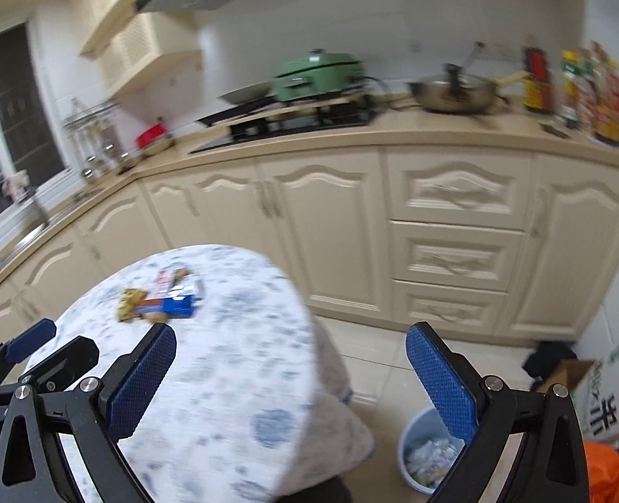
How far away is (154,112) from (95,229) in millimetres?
1103

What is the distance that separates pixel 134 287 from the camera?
44.5 centimetres

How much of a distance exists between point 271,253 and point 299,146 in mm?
477

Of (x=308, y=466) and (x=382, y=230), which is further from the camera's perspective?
(x=382, y=230)

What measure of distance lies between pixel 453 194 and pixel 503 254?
244 mm

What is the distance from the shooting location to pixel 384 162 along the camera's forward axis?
668 millimetres

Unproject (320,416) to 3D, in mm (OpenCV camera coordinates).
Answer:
(13, 156, 230)

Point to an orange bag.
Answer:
[615,475]

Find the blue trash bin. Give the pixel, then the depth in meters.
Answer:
(426, 457), 0.586 meters

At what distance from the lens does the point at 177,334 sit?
331 millimetres

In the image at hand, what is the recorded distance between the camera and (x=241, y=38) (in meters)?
1.085

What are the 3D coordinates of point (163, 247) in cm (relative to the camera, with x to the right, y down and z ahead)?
(-79.8, -2.0, 137.1)

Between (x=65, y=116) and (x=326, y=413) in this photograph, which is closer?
(x=326, y=413)

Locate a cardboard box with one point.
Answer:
(566, 376)

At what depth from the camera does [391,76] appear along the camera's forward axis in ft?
3.182

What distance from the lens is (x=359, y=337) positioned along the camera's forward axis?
3.575 feet

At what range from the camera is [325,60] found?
67.4 centimetres

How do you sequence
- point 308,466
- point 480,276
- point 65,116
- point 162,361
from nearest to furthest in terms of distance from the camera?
point 162,361, point 308,466, point 480,276, point 65,116

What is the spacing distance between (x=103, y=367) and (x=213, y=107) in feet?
5.072

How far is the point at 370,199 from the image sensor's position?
0.755 meters
